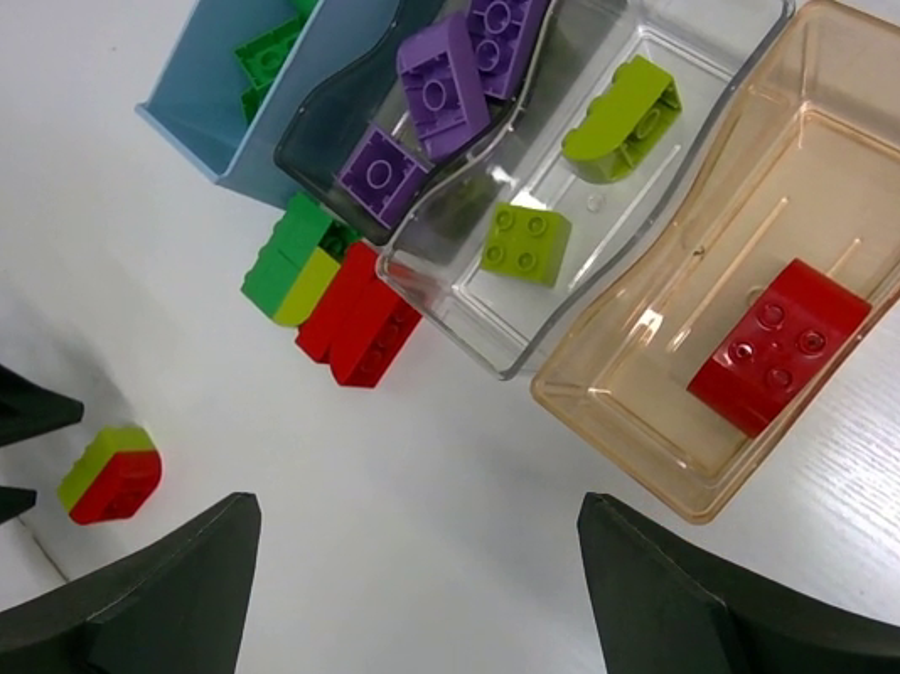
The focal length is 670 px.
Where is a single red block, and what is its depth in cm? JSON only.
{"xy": [777, 346], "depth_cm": 23.3}
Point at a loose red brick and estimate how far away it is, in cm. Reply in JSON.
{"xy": [359, 320], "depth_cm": 32.6}
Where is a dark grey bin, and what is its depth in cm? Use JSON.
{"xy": [321, 135], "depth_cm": 32.7}
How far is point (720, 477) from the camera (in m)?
0.28
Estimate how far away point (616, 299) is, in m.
0.26
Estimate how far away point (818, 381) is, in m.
0.22
